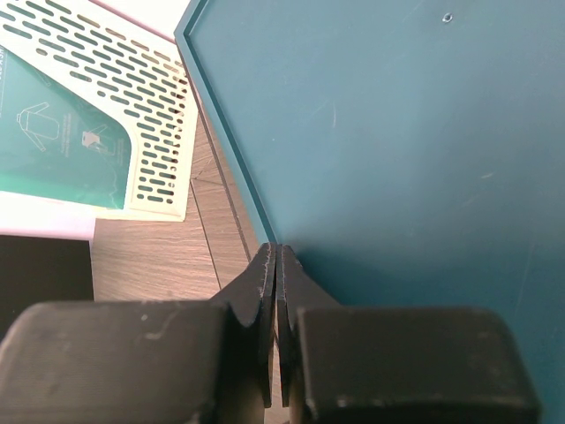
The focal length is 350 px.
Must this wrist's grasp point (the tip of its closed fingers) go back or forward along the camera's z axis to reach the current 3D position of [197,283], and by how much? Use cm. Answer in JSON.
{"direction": "forward", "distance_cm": 29.0}

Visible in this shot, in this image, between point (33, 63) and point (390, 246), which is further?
point (33, 63)

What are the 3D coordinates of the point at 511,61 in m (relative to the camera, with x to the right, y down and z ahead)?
(0.063, -0.041, 0.094)

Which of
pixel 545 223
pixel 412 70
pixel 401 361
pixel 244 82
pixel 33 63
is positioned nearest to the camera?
pixel 401 361

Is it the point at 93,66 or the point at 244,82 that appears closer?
the point at 244,82

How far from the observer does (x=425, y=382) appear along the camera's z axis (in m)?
0.03

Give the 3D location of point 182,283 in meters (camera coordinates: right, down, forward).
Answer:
(-0.137, 0.096, 0.465)

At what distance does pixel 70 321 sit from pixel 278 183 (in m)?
0.13

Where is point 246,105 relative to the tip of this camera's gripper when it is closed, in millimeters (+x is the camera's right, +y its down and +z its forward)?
(-16, -73, 29)

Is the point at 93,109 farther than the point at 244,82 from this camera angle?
Yes

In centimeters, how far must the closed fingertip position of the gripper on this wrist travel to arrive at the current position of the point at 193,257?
32.7

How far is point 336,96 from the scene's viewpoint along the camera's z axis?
138 mm

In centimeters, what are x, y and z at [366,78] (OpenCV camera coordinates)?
(3.1, -5.0, 12.8)

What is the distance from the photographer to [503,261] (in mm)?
94

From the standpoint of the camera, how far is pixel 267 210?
0.534 feet

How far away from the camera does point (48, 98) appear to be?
37.6cm

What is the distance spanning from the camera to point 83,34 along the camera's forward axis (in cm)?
39.1

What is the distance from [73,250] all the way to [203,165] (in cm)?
45.9

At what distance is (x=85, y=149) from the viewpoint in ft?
1.34

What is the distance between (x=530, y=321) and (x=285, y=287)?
6.4cm

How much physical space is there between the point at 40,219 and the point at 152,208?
1.287 ft

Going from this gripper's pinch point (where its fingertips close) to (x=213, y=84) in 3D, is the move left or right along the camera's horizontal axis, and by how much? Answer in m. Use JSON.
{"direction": "left", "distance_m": 0.039}

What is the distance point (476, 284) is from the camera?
98 millimetres

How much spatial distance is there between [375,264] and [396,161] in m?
0.04

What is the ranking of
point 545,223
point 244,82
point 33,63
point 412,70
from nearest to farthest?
point 545,223 < point 412,70 < point 244,82 < point 33,63

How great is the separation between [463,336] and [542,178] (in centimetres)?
7.7

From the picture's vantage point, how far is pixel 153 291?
0.52 meters
